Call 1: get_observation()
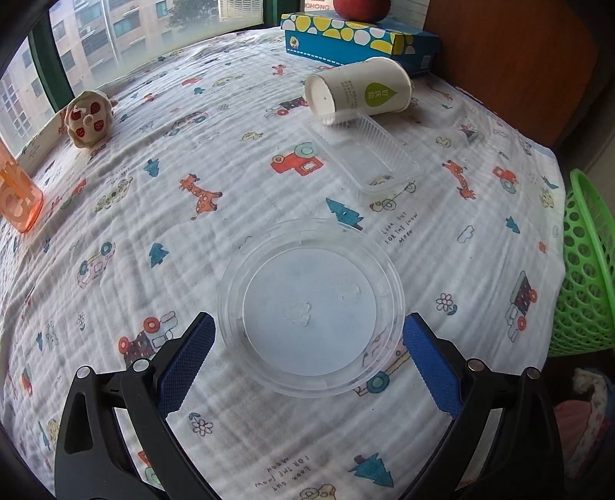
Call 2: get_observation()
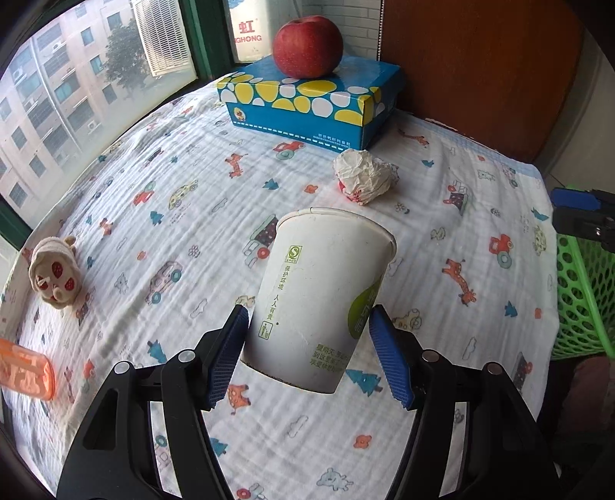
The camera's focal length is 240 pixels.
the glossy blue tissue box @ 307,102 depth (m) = 0.226
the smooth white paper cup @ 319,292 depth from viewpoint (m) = 0.100
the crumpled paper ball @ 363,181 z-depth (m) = 0.210
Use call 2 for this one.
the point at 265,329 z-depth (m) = 0.099
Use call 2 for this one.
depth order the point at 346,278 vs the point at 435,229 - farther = point at 435,229
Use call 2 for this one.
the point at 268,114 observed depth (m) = 0.273
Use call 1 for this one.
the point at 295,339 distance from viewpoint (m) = 0.120
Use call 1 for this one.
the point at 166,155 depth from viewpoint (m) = 0.186
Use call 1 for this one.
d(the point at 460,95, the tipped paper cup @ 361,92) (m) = 0.268
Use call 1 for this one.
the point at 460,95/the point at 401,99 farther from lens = point at 460,95
